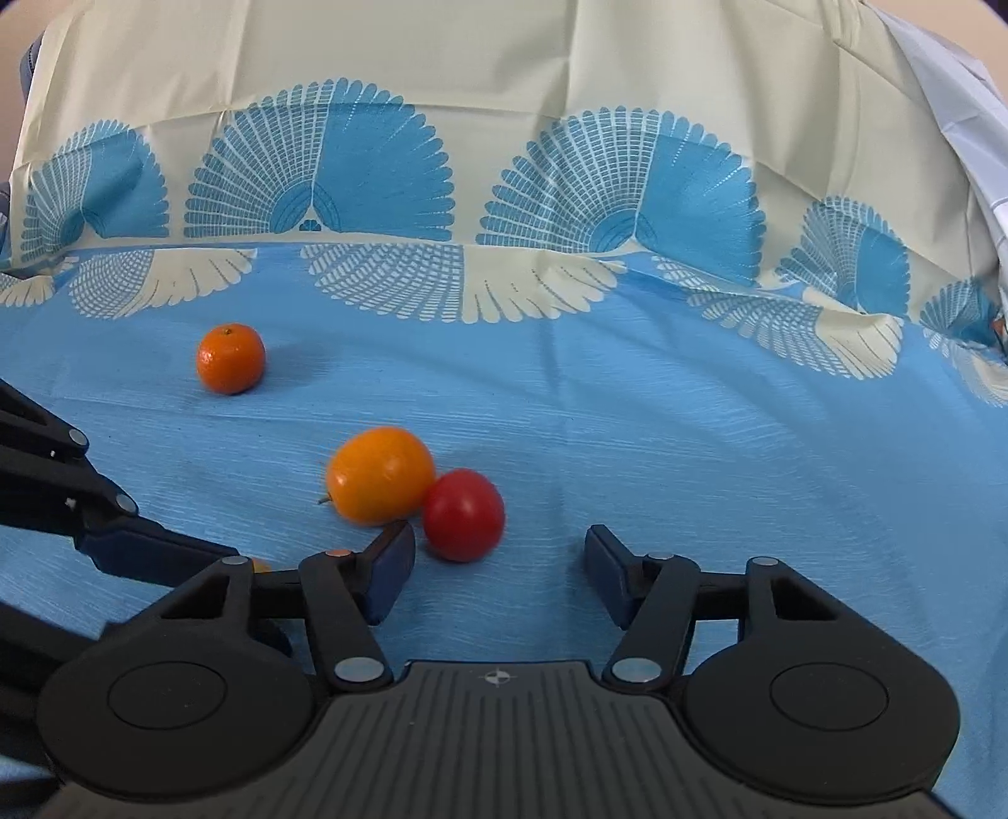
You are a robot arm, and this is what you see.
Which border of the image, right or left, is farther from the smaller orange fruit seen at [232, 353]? right
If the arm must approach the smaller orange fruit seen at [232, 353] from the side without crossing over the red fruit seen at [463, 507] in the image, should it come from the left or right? left
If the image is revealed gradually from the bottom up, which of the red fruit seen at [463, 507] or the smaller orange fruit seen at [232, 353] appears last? the smaller orange fruit
